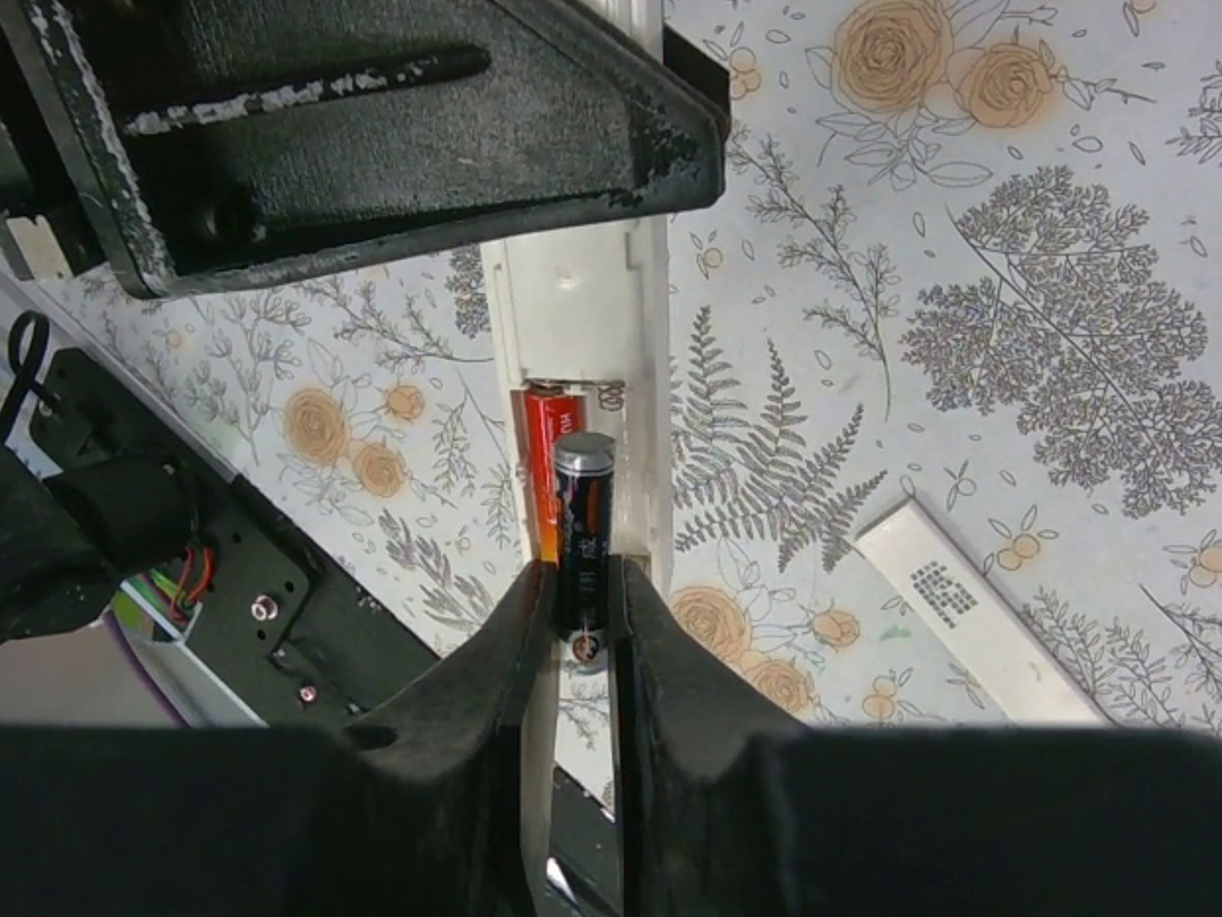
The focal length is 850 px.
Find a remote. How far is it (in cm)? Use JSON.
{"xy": [589, 313], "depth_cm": 14.3}
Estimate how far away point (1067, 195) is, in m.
0.29
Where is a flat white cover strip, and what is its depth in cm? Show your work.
Position in the image: (975, 609)
Edge pixels: (953, 655), (1009, 606)
Apparent size = sqrt((1009 - 953)^2 + (655 - 606)^2) = 74 px
Actual size ≈ 2.9 cm
Depth = focal length * actual size / apparent size = 850 * 2.9 / 74 = 33.3 cm
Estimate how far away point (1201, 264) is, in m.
0.28
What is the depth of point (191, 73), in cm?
11.4
